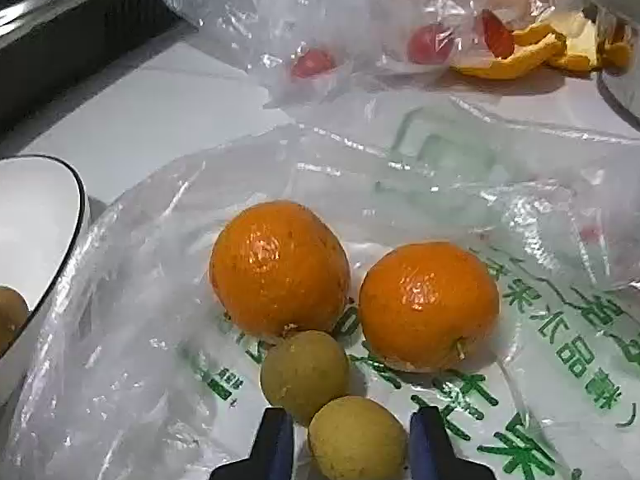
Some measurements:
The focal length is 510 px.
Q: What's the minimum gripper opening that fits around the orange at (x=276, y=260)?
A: About 41 millimetres.
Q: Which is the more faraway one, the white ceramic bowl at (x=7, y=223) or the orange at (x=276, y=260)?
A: The white ceramic bowl.
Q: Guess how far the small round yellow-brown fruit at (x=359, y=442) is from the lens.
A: About 121 millimetres.
